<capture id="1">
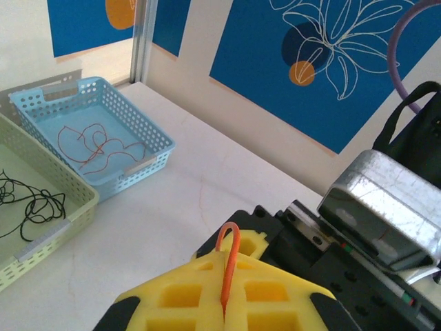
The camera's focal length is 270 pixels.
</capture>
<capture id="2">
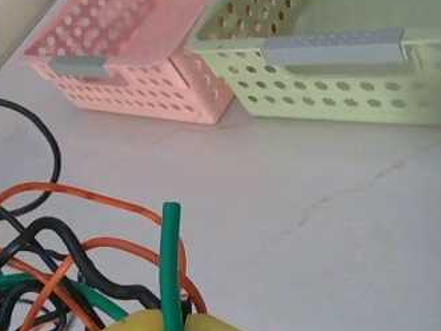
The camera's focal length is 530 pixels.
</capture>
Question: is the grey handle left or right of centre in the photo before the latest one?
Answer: left

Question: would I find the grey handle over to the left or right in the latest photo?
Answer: right

